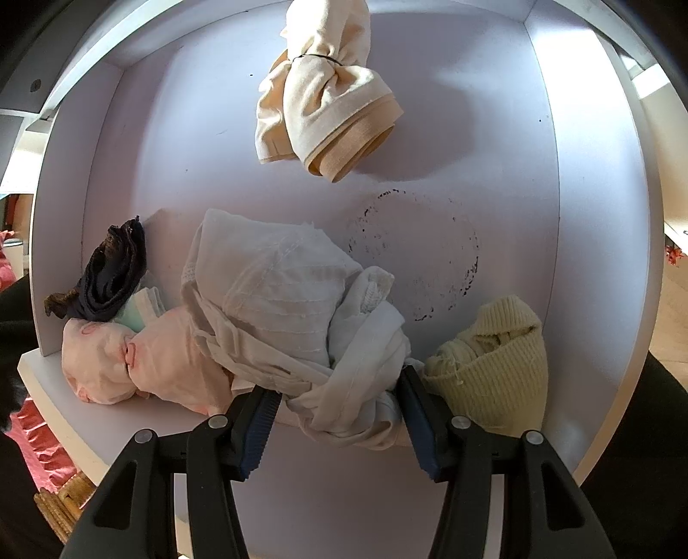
The distance between the lens and point column 420, row 400 is 87 mm.
The z-distance from the camera to point column 311, row 348 is 91 mm.
From where the picture was taken, point column 214, row 449 is about 62 mm away.
Along the camera's viewing axis, point column 204, row 201 is 158 mm out.
The depth of point column 253, row 301 is 87 mm.
The camera sees point column 268, row 340 at a depth of 90 mm.
